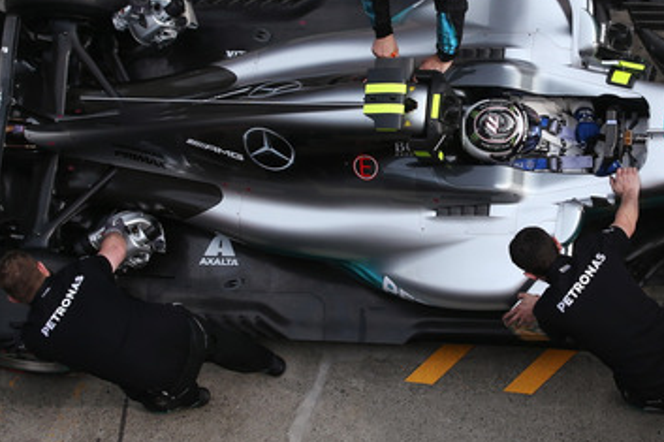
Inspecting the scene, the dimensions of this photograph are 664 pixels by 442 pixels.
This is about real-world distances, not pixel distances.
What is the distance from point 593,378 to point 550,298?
1151 mm

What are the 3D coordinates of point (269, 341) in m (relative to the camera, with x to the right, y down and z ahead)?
(-0.30, 0.59, 6.40)

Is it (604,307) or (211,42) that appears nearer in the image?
(604,307)

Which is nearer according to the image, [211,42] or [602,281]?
[602,281]

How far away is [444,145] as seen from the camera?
559 cm

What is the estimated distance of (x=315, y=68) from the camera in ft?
19.4

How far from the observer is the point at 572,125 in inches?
219

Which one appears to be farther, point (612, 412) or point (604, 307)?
point (612, 412)

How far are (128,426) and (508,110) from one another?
8.40 feet

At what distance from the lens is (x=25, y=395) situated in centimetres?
666

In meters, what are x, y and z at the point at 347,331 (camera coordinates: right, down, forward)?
(0.08, 0.52, 6.06)

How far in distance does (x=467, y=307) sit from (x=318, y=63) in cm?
134

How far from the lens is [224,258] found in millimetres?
6194

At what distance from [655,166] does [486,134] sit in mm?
759

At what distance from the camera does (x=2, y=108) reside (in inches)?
230

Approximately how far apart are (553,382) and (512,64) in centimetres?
159

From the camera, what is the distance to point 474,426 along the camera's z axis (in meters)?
6.14

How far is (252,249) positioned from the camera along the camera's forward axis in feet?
20.2

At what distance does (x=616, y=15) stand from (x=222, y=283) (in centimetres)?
238

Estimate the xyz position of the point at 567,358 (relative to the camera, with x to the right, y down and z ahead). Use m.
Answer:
(1.14, 0.67, 6.11)

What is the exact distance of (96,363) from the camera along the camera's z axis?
5.60 meters
